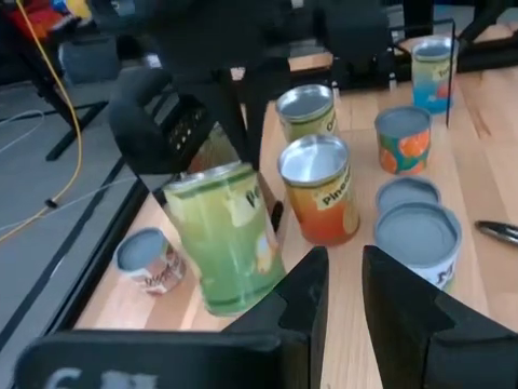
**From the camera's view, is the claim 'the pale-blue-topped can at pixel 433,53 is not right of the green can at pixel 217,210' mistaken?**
yes

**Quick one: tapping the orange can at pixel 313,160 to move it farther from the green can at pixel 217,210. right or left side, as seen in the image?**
left

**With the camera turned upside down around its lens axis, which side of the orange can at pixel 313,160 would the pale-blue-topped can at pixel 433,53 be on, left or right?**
left

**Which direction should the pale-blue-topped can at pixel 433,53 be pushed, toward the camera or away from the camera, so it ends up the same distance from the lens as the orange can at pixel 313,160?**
toward the camera

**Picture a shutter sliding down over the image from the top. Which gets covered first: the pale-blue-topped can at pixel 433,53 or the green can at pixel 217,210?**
the pale-blue-topped can

